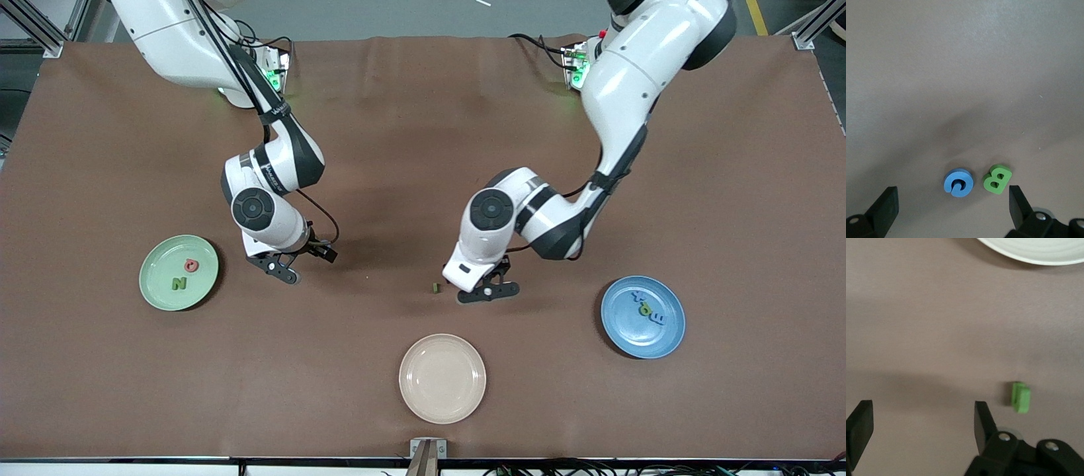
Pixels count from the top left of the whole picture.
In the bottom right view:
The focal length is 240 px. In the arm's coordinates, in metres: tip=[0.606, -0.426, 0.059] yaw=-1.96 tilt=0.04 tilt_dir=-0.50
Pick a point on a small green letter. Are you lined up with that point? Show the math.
Small green letter: pixel (1021, 396)
Going straight down, the gripper lands at: (926, 392)
Gap right in the image ≈ 0.081 m
Gap up in the image ≈ 0.001 m
Image right, in the arm's axes = (cos(yaw), sin(yaw)) = (cos(-1.96), sin(-1.96)) = (-0.379, -0.925)
Image up, in the arm's axes = (-sin(yaw), cos(yaw)) = (0.925, -0.379)
Move = gap right * image right + gap up * image up = 0.081 * (-0.379, -0.925) + 0.001 * (0.925, -0.379) = (-0.030, -0.075) m
New position = tip + move = (0.606, -0.426) + (-0.030, -0.075) = (0.576, -0.501) m
Length of the move = sqrt((-0.030)^2 + (-0.075)^2) = 0.081 m
Lined up (within 0.02 m)? 0.081 >= 0.02, so no
